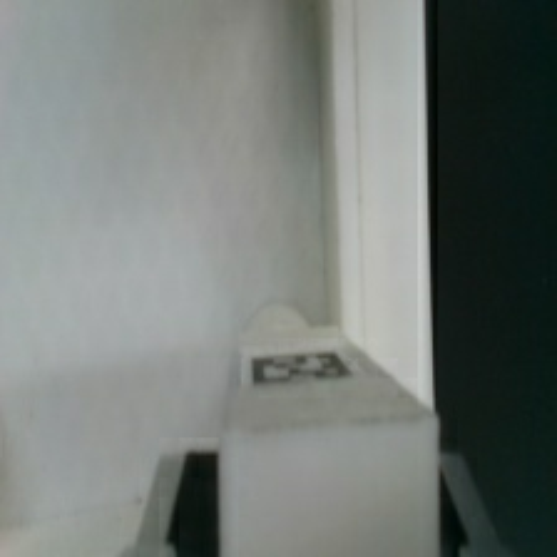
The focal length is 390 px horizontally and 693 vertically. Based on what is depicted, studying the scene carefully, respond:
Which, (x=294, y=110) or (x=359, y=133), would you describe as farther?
(x=294, y=110)

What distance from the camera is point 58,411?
0.463 ft

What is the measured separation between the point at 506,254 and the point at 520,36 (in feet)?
0.150

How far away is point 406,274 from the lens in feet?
0.390

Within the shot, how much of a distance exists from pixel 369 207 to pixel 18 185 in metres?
0.117

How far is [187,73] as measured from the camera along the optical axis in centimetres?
13.8

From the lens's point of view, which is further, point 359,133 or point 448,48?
point 448,48

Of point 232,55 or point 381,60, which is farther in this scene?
point 232,55

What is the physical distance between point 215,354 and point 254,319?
1.6 centimetres

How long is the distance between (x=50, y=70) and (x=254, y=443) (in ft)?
0.373

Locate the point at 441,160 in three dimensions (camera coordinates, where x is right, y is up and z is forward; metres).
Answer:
(0.059, 0.024, 0.146)

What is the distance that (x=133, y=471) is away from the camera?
0.144 metres

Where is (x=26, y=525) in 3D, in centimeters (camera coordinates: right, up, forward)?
(-9.3, -5.1, 14.2)

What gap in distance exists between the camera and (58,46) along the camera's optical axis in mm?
132

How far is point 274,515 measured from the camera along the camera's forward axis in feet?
0.213

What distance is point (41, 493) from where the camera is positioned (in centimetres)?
14.2

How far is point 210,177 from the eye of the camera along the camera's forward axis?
0.140 metres

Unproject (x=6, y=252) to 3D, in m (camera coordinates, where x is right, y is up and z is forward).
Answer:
(-0.095, 0.004, 0.136)

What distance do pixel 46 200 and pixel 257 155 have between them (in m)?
0.073

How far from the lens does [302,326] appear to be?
14.0 cm

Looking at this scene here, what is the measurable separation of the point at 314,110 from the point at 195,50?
44mm
